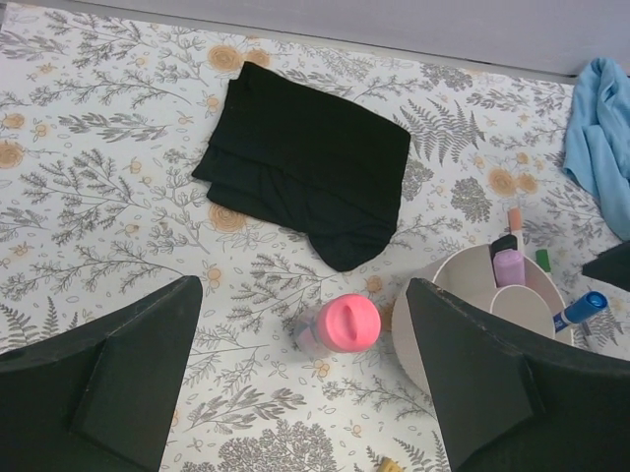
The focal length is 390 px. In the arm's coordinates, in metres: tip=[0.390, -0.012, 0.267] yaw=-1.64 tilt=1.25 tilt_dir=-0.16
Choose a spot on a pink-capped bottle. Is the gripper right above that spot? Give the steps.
Pink-capped bottle: pixel (345, 324)
Where the gripper would land: (243, 344)
Gap right in the picture ≈ 0.059 m
Gap up in the picture ≈ 0.003 m
Picture right, in the arm's axes = (cos(yaw), sin(yaw)) = (cos(-1.64), sin(-1.64)) = (-0.069, -0.998)
Picture up, in the arm's axes = (-sin(yaw), cos(yaw)) = (0.998, -0.069)
Move = gap right × picture right + gap up × picture up = 0.059 × (-0.069, -0.998) + 0.003 × (0.998, -0.069) = (-0.001, -0.059) m
New position = tip + move = (0.390, -0.012) + (-0.001, -0.059) = (0.389, -0.071) m
Distance to move = √((-0.001)² + (-0.059)²) = 0.059 m
Lined up (within 0.02 m)? 0.059 ≥ 0.02, so no
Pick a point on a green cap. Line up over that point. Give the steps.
Green cap: pixel (541, 255)
Where the gripper would land: (243, 344)
Gap right in the picture ≈ 0.362 m
Gap up in the picture ≈ 0.115 m
Picture right, in the arm's axes = (cos(yaw), sin(yaw)) = (cos(-1.64), sin(-1.64)) = (-0.069, -0.998)
Picture up, in the arm's axes = (-sin(yaw), cos(yaw)) = (0.998, -0.069)
Move = gap right × picture right + gap up × picture up = 0.362 × (-0.069, -0.998) + 0.115 × (0.998, -0.069) = (0.090, -0.369) m
New position = tip + move = (0.390, -0.012) + (0.090, -0.369) = (0.480, -0.381) m
Distance to move = √(0.090² + (-0.369)²) = 0.380 m
Lined up before the move (within 0.02 m)? 0.380 ≥ 0.02, so no
